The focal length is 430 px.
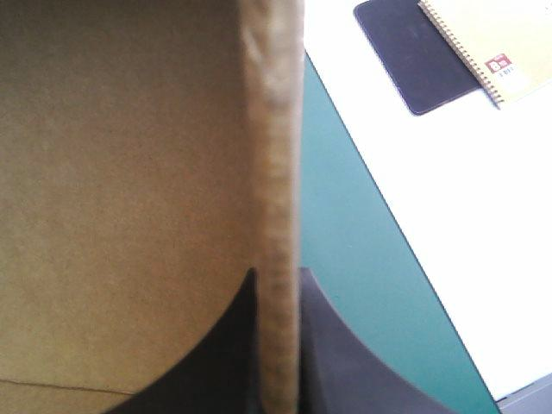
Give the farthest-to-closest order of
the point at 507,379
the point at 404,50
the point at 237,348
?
the point at 404,50 → the point at 507,379 → the point at 237,348

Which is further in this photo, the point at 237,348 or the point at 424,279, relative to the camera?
the point at 424,279

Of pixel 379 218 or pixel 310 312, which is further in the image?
pixel 379 218

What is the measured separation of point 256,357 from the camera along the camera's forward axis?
7.6cm

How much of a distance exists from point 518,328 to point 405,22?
323 mm

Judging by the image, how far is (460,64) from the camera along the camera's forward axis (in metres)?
0.446

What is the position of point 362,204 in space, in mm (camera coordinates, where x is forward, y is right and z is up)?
(400, 82, -17)

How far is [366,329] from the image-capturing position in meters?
0.371

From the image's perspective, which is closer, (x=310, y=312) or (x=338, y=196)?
(x=310, y=312)

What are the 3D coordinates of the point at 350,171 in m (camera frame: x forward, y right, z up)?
(0.409, 0.073, 0.015)

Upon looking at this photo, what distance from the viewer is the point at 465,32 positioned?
17.71 inches

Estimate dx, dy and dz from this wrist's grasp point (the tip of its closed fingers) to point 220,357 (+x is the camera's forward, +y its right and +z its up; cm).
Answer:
(-4.7, -1.1, 0.2)

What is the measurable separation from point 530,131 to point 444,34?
0.434 feet

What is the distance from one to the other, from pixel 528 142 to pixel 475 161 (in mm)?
55

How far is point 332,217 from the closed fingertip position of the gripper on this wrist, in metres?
0.280

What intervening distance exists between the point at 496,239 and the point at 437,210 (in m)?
0.057

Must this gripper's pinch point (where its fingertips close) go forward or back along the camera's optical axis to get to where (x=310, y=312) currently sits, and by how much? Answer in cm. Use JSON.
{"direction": "back", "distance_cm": 2.9}

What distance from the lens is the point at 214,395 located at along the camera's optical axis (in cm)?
6.3

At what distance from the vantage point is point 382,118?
1.434ft

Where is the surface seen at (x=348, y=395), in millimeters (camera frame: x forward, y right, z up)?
(64, 11, -31)

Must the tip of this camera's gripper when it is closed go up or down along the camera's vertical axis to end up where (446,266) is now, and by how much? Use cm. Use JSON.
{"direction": "down", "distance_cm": 4.1}

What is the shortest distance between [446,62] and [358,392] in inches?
17.68

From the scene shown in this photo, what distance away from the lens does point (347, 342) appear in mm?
82

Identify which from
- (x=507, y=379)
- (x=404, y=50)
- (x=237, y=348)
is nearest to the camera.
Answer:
(x=237, y=348)

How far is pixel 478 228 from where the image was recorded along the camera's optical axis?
0.401 metres

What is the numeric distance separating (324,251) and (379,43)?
0.235 metres

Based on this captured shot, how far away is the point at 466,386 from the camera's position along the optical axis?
0.357 m
